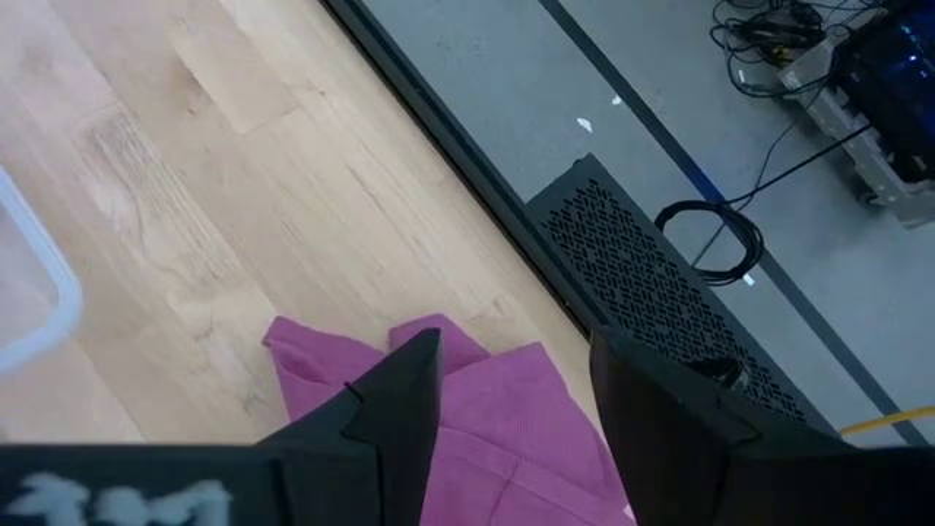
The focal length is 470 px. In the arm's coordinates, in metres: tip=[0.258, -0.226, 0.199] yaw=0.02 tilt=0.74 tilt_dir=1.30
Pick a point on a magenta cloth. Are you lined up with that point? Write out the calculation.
Magenta cloth: at (523, 472)
Going straight down, the gripper lands at: (403, 402)
Offset right in the image ≈ 0.063 m
Offset up in the image ≈ -0.038 m
Image right, in the arm's axes = (cos(yaw), sin(yaw)) = (cos(0.02), sin(0.02)) = (1.000, 0.020)
Image up, in the arm's axes = (-sin(yaw), cos(yaw)) = (-0.020, 1.000)
Move = offset right × image right + offset up × image up = 0.063 × (1.000, 0.020) + (-0.038) × (-0.020, 1.000) = (0.064, -0.037) m
Target = tip + move = (0.258, -0.226) + (0.064, -0.037) = (0.322, -0.263) m
Length of the move = √(0.064² + (-0.037)²) = 0.074 m
Lined up (within 0.02 m)? 0.074 ≥ 0.02, so no
